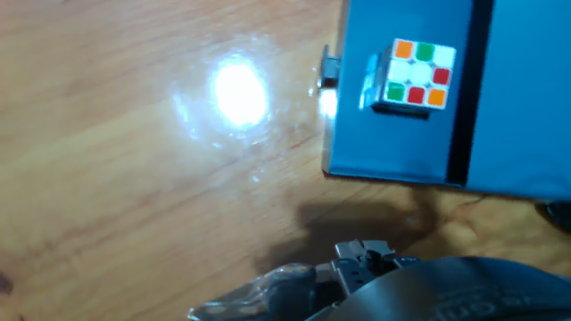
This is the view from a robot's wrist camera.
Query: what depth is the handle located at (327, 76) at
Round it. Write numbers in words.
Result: Thirty-eight centimetres.
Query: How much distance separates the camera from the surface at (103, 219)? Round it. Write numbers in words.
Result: Thirty-nine centimetres.
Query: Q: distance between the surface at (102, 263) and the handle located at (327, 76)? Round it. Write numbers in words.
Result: Twenty-eight centimetres.
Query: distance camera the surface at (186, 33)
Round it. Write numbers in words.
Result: Forty centimetres.
